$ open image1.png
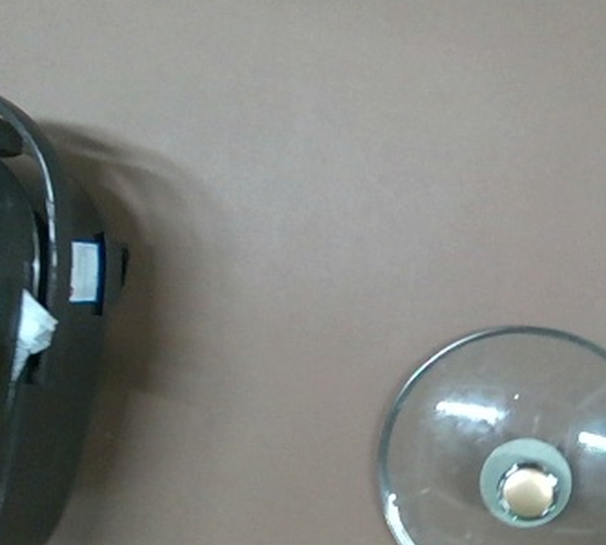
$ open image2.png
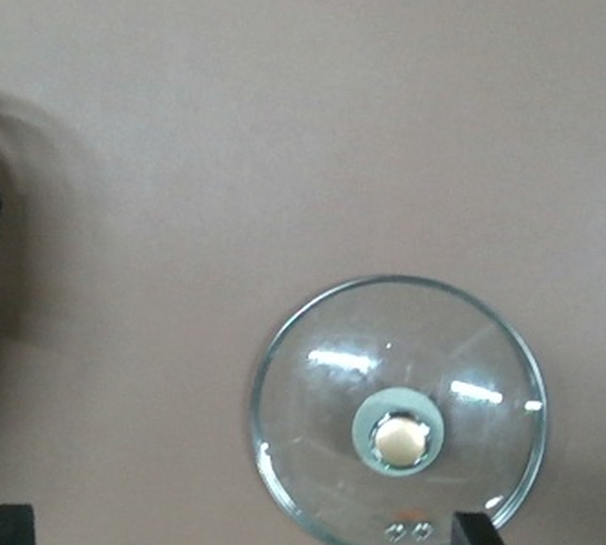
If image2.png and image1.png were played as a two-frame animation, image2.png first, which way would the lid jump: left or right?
Right
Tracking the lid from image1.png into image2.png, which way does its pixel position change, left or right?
Left
